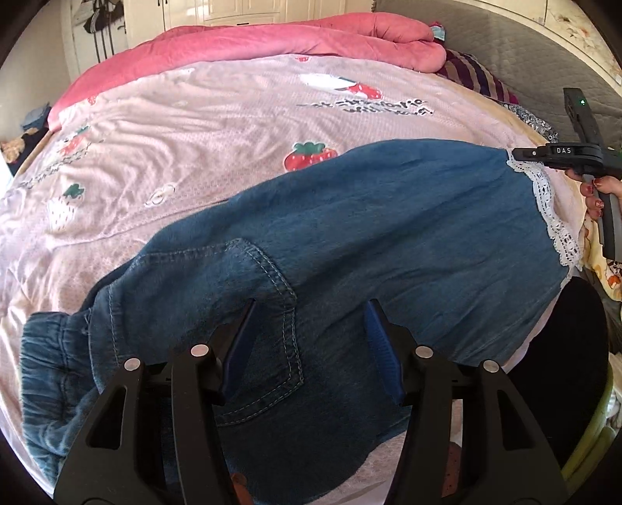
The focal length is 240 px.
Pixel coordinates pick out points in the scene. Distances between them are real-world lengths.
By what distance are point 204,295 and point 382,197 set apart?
129mm

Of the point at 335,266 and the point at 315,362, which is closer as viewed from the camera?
the point at 315,362

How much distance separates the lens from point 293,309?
118mm

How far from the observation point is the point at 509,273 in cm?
14.4

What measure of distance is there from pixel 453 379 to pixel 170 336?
12.7cm

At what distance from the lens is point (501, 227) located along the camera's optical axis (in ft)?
0.559

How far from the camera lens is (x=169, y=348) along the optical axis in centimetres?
9.9

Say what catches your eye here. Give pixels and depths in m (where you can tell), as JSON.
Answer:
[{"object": "lace-trimmed hem", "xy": [548, 210]}, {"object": "bed", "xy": [218, 128], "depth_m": 0.259}, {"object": "pink quilt", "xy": [272, 39]}, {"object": "stitched back pocket", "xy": [249, 280], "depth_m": 0.121}]

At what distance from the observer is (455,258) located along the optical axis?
14.7cm

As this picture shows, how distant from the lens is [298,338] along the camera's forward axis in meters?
0.111

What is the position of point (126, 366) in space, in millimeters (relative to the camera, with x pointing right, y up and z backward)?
(-65, -42, -58)

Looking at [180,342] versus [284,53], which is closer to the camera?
[180,342]

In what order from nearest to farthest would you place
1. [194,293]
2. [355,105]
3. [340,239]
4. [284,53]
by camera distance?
[194,293]
[340,239]
[355,105]
[284,53]

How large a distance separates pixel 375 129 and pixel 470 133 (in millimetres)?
191

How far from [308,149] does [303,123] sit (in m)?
0.060

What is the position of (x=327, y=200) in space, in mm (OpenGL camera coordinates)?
(11, 31, -154)

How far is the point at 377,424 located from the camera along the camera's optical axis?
94 millimetres

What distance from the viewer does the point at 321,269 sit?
0.128m
